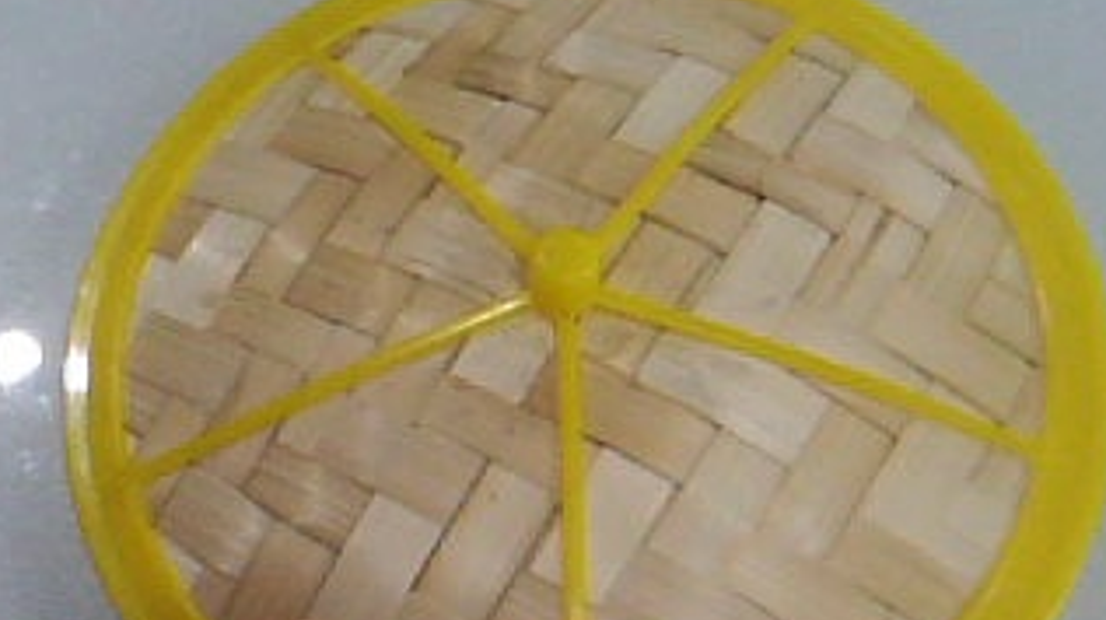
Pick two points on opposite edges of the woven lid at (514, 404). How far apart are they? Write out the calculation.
Real size ≈ 21.6 cm
Edge pixels: (77, 486), (1095, 297)
Size in pixels = √((1095 - 77)² + (486 - 297)²) = 1035 px
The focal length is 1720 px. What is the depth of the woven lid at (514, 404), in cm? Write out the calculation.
Depth = focal length · real size / size in pixels = 1720 · 21.6 / 1035 = 35.9 cm
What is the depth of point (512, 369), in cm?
34.4
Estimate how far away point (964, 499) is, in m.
0.338
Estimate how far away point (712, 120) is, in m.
0.371
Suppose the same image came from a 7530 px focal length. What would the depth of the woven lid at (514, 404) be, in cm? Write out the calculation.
Depth = focal length · real size / size in pixels = 7530 · 21.6 / 1035 = 157.1 cm
